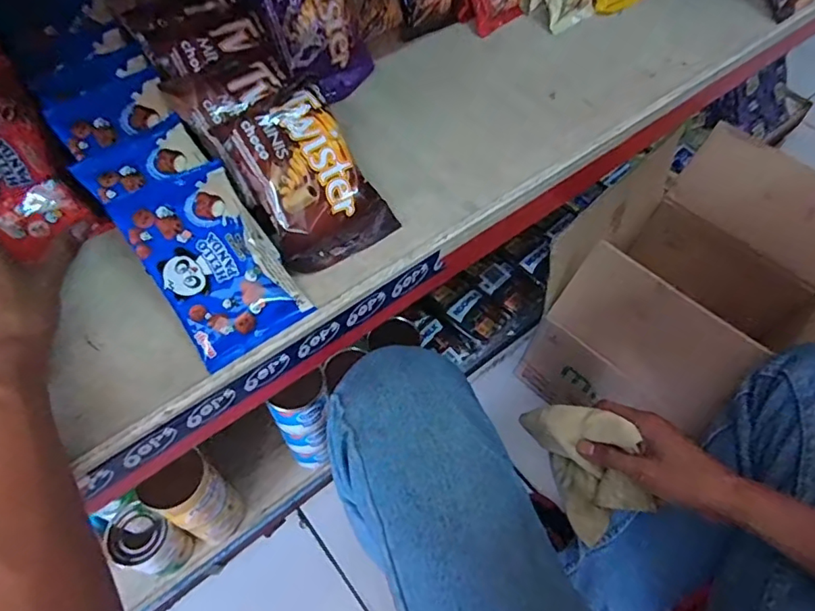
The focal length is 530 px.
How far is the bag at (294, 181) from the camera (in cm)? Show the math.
Endpoints: (256, 106), (349, 256)
Physical size ≈ 14.9 cm
Size in the image = √((349 - 256)² + (256 - 106)²) = 176 px
Distance from the camera = focal length · physical size / size in the image = 530 · 14.9 / 176 = 44.9 cm
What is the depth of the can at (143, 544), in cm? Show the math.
Endpoints: (110, 521), (180, 568)
Physical size ≈ 10.4 cm
Size in the image = √((180 - 110)² + (568 - 521)²) = 84 px
Distance from the camera = focal length · physical size / size in the image = 530 · 10.4 / 84 = 65.6 cm
